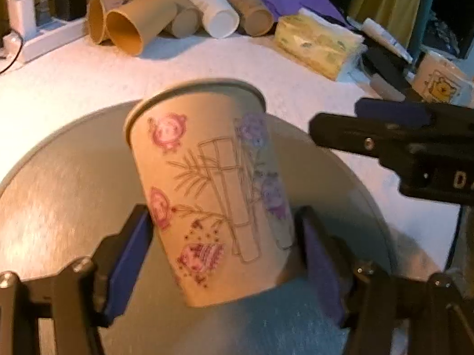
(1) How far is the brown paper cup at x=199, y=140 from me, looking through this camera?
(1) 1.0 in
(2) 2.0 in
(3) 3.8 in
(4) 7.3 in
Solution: (3)
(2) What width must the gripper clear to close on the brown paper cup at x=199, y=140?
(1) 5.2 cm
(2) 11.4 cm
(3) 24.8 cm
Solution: (1)
